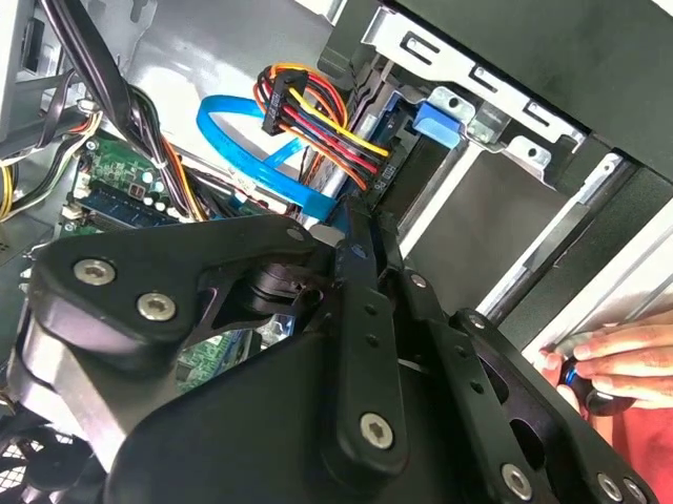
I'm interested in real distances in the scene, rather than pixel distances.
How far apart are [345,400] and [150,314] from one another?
35 mm

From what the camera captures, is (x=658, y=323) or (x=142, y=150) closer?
(x=142, y=150)

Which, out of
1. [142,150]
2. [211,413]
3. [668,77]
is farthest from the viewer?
[142,150]

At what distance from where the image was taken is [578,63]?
0.125 metres

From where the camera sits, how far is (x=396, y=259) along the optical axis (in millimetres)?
133

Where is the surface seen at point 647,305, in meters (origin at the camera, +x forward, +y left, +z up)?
(0.383, -0.291, -0.051)

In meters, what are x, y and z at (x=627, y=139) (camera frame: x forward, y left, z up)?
(0.136, -0.096, 0.037)

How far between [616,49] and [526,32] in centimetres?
2.9

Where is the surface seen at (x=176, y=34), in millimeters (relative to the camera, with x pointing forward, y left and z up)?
(275, 105, 144)

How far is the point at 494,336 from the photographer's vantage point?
0.115 m

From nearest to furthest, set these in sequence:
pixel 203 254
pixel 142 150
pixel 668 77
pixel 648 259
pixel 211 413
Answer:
pixel 211 413
pixel 203 254
pixel 668 77
pixel 142 150
pixel 648 259

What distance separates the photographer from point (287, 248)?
0.342 ft

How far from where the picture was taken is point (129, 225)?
0.287 meters

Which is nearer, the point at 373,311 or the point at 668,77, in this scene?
the point at 373,311

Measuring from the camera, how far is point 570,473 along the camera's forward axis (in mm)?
81

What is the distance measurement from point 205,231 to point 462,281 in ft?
0.558

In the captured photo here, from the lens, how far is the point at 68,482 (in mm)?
305

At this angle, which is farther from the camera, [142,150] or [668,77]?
[142,150]

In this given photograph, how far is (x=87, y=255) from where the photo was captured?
0.235ft

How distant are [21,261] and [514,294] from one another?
329mm

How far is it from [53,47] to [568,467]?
342 mm

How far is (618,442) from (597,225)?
0.638 meters

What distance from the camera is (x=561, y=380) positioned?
1.254 feet
